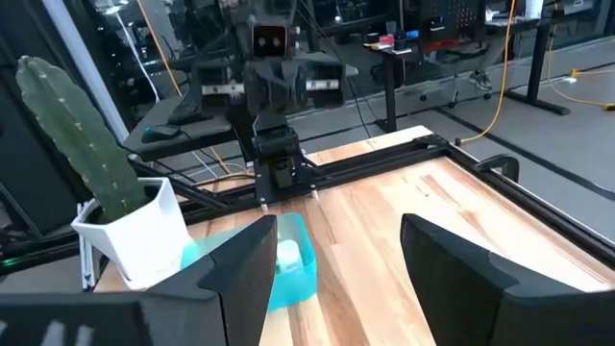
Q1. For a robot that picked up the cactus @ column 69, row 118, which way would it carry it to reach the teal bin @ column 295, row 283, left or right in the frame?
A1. Right

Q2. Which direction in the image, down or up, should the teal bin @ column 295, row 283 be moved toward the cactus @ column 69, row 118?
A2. Up

